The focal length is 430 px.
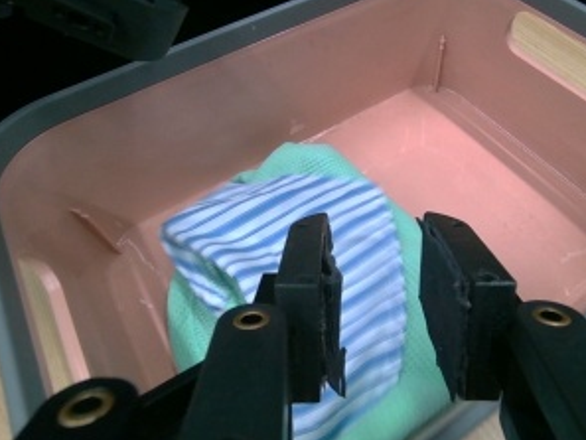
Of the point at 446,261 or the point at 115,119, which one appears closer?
the point at 446,261

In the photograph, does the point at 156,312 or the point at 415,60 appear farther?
the point at 415,60

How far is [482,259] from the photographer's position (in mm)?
76

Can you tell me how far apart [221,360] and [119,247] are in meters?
0.21

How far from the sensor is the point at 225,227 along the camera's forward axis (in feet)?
0.69

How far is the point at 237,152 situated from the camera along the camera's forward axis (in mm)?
262

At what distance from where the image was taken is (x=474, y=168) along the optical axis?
0.25 metres

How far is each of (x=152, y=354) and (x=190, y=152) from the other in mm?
107

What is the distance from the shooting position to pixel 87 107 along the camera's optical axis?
0.655 feet

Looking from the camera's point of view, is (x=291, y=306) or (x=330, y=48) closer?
(x=291, y=306)

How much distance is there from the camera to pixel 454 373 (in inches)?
2.99

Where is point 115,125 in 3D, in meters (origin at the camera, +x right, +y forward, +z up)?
(-0.083, 0.212, 0.045)

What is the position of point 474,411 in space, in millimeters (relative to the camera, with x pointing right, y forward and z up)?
(39, 88, -41)

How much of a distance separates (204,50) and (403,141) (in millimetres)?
132

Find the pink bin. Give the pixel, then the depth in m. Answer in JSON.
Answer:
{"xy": [12, 168], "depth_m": 0.187}

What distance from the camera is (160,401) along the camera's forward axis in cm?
6.4

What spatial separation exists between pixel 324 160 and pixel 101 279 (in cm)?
13.4

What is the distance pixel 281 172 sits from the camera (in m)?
0.24

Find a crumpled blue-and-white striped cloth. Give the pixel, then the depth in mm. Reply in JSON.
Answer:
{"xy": [369, 257], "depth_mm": 195}
